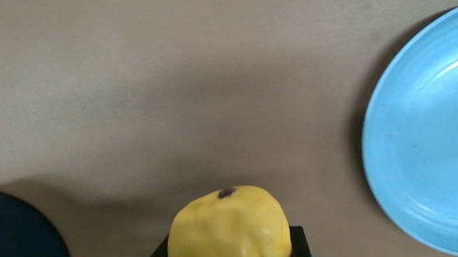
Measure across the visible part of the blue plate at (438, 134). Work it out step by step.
True size ≈ 17.9 cm
Edge pixels: (437, 19), (437, 248)
Size in pixels = 248 − 19 = 229 px
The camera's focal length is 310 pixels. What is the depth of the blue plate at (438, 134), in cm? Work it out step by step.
Distance = focal length × true size ÷ size in pixels = 310 × 17.9 ÷ 229 = 24.2 cm
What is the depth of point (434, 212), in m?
0.25
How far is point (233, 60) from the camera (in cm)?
24.8
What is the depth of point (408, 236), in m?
0.27
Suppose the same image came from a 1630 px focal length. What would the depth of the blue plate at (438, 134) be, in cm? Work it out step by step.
Distance = focal length × true size ÷ size in pixels = 1630 × 17.9 ÷ 229 = 127.4 cm
